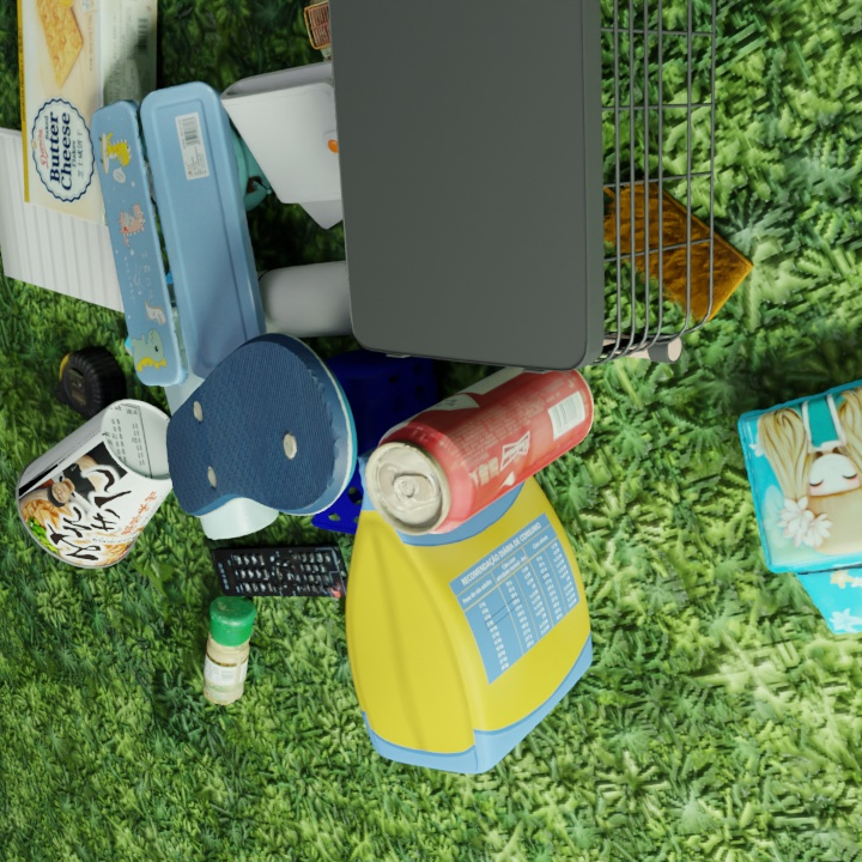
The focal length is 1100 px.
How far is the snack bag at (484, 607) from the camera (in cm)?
71.6
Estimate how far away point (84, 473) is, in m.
0.922
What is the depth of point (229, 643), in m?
0.989
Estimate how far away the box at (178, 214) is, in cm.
79.3
